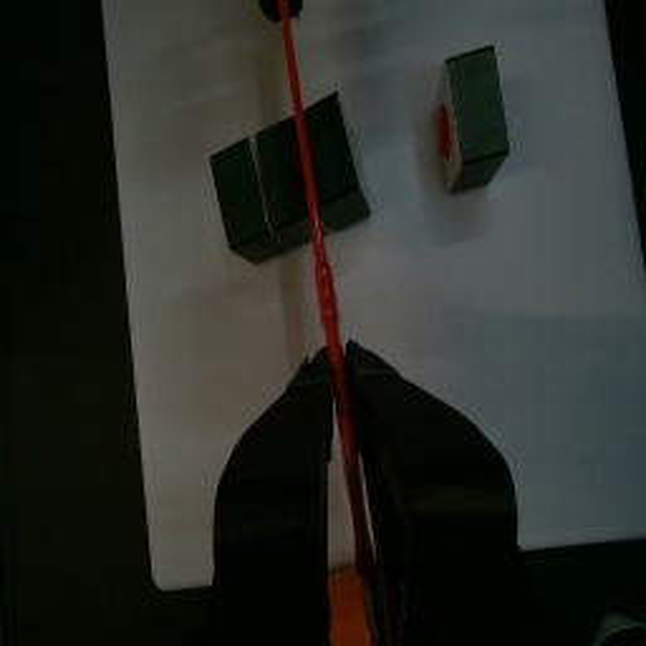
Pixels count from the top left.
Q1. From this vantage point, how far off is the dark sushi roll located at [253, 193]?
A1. Around 182 mm.

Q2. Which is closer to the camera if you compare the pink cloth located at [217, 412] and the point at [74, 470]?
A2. No pink cloth in this image.

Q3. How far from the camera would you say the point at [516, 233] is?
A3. Around 195 mm.

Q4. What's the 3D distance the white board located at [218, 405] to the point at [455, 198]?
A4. Around 150 mm.

